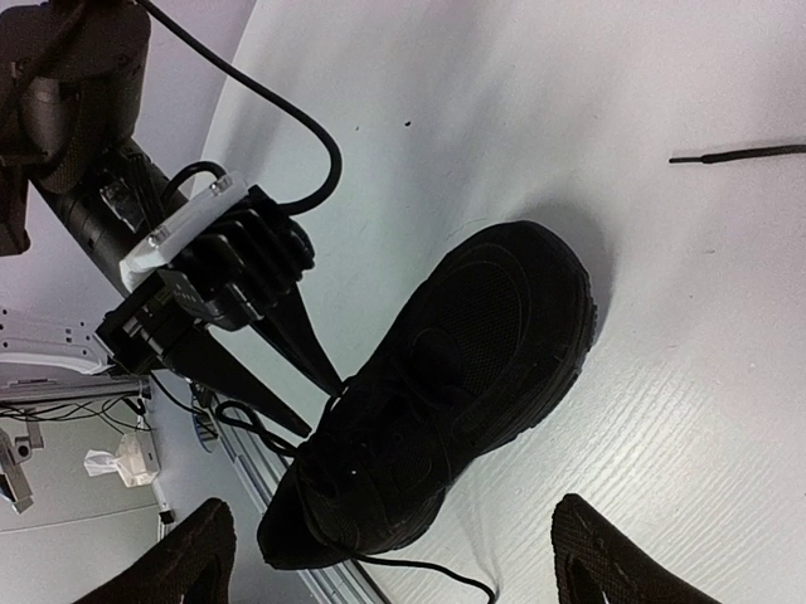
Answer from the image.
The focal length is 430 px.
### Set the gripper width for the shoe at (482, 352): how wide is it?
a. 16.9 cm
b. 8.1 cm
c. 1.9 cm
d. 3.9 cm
b

